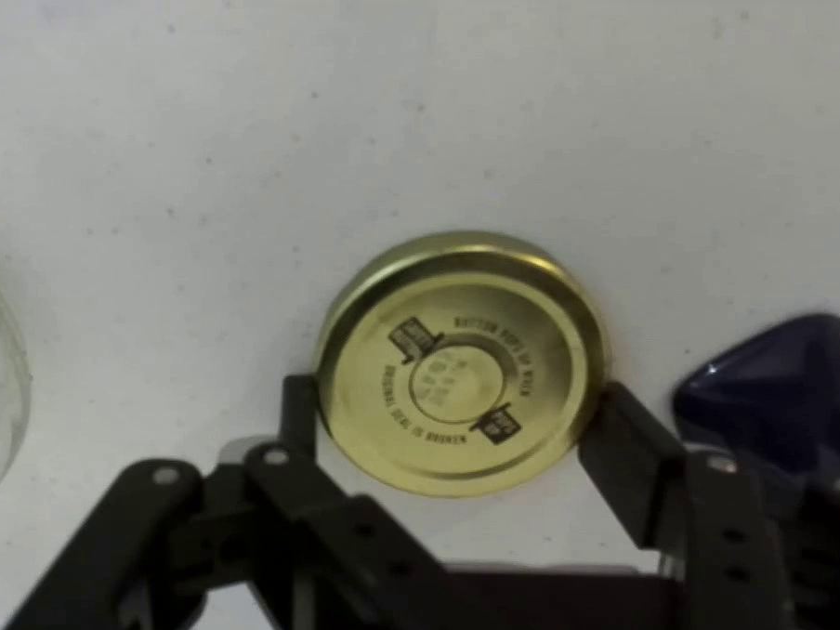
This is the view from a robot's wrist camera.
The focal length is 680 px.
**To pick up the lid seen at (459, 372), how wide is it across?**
6.4 centimetres

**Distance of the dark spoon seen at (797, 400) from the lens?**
15.0 centimetres

